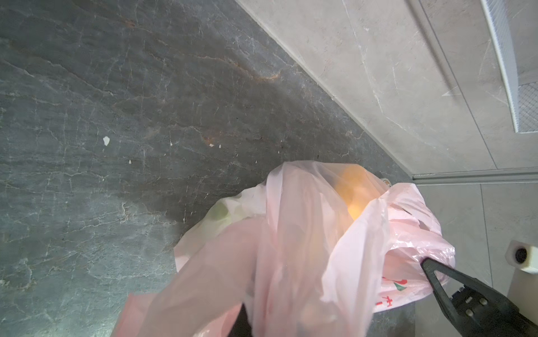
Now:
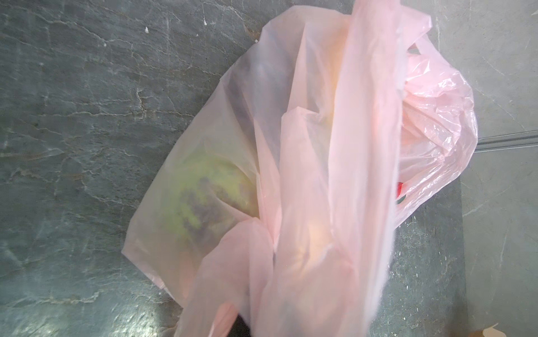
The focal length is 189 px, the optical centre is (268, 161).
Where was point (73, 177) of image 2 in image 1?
[82, 266]
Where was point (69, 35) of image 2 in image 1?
[82, 180]
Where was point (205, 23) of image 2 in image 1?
[171, 144]
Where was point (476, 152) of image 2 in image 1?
[431, 185]
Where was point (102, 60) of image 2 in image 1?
[101, 190]
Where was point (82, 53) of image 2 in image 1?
[89, 189]
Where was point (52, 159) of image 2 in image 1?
[70, 257]
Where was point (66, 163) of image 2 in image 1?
[78, 258]
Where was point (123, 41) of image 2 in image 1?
[115, 173]
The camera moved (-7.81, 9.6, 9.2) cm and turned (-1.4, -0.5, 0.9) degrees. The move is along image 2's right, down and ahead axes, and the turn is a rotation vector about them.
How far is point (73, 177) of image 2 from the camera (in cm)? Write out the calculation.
Same point in image 1: (82, 266)
Lens distortion: small, but non-square pixels can throw off triangulation
Depth ≈ 11.9 cm
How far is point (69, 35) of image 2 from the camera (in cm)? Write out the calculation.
Same point in image 1: (82, 180)
Lens distortion: small, but non-square pixels can throw off triangulation
Depth ≈ 12.5 cm
